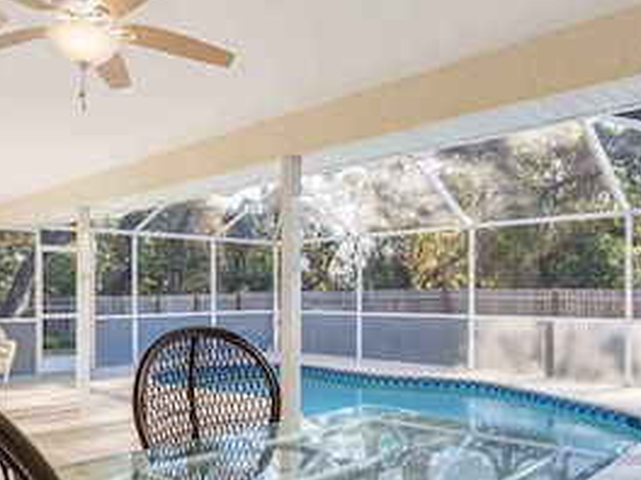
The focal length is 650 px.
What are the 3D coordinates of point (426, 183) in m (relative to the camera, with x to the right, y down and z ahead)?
(1.28, -0.68, 8.42)

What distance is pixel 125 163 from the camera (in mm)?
6312

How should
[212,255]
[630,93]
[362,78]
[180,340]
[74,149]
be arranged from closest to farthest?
[180,340], [630,93], [362,78], [74,149], [212,255]

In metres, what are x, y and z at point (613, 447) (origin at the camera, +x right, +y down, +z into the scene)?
(0.99, 0.72, 2.28)

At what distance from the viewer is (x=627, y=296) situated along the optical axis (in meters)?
7.75

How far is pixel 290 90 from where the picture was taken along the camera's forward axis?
4361 millimetres

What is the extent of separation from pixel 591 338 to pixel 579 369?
40 cm

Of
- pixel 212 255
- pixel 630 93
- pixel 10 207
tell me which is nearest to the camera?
pixel 630 93

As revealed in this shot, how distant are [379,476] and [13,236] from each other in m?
8.48

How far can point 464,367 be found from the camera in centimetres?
882

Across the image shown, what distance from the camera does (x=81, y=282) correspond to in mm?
6737

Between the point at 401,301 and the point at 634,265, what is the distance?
301 cm

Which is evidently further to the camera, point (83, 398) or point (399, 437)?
point (83, 398)

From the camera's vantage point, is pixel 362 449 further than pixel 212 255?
No

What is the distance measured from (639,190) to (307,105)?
476 centimetres

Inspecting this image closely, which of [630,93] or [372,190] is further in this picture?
[372,190]

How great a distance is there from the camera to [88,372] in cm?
651

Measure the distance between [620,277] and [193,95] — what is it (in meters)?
5.76

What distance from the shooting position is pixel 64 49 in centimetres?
268

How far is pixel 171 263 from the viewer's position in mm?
9859

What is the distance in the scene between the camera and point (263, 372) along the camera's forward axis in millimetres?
2469

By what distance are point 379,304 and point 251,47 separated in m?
6.37

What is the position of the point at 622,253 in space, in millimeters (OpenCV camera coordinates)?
(3489, 193, 7977)
